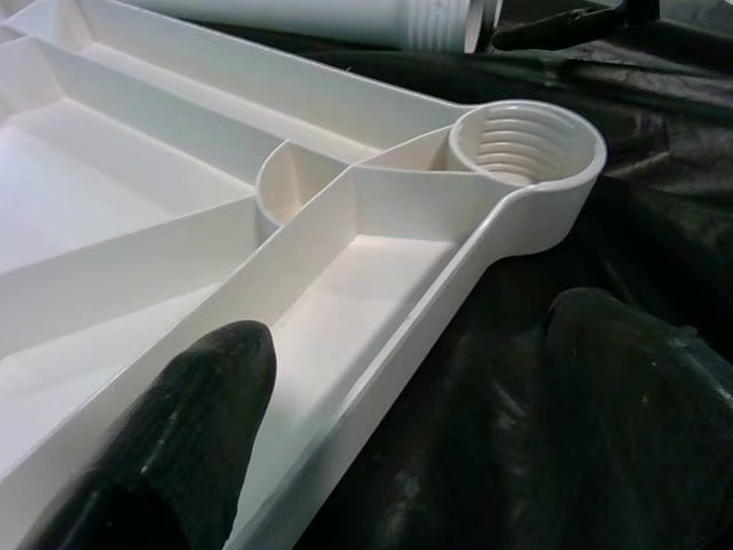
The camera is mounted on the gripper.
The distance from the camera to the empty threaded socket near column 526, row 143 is 0.199 metres.
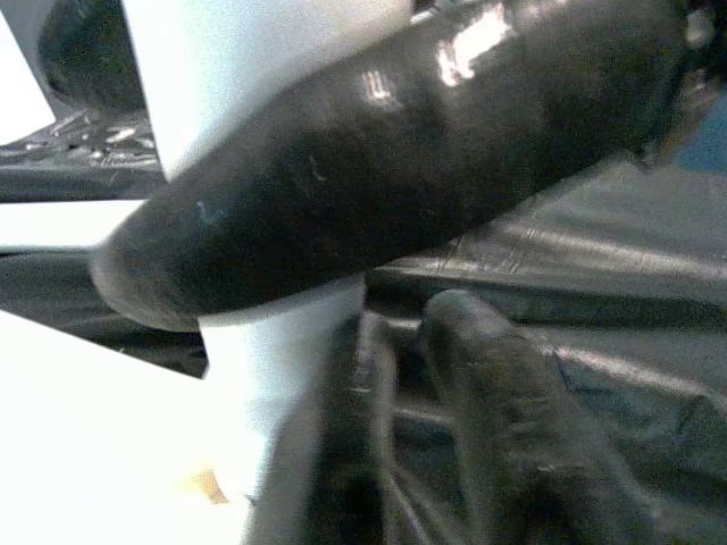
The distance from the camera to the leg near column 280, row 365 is 0.092 metres.
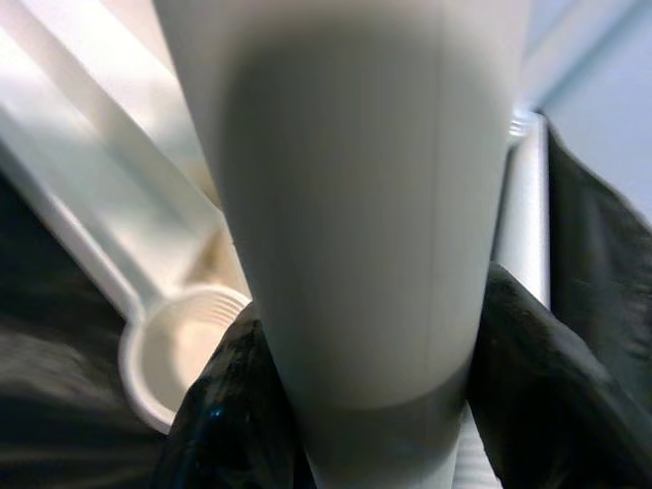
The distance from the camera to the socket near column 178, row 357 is 0.204 metres.
